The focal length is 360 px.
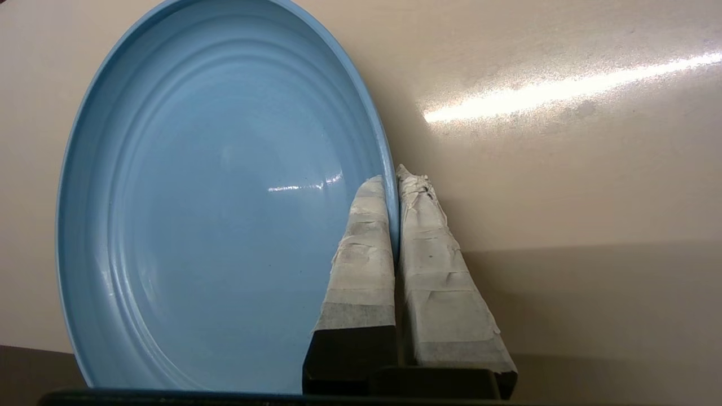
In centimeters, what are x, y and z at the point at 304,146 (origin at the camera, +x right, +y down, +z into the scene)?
(-2.8, -2.9, 17.6)

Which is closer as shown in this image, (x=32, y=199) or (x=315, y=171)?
(x=315, y=171)

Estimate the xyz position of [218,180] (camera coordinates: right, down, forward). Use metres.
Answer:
(-0.077, -0.014, 0.195)

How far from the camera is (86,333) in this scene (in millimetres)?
191

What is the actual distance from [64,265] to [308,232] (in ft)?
0.45

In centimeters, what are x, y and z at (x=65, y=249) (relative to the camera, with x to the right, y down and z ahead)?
(-16.1, 2.3, 19.7)

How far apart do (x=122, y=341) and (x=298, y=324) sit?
102 mm

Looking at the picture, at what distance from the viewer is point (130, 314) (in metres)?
0.20

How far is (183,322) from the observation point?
19.7cm

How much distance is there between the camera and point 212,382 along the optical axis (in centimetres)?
18.1

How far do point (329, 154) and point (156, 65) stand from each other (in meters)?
0.11

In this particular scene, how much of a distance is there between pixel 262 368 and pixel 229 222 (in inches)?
2.95

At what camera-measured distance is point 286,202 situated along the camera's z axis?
181 millimetres

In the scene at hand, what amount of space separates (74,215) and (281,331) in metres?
0.13

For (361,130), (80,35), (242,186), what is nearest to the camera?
(361,130)

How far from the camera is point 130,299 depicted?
20.4 cm

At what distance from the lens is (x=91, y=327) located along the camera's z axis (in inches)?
7.64

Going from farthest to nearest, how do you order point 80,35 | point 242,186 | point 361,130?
point 80,35 → point 242,186 → point 361,130

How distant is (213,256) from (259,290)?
0.109ft

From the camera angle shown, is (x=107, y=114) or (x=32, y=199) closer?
(x=107, y=114)

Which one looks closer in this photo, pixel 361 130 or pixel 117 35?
pixel 361 130

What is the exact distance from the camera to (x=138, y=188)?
0.682 feet

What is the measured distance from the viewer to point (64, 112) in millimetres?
244
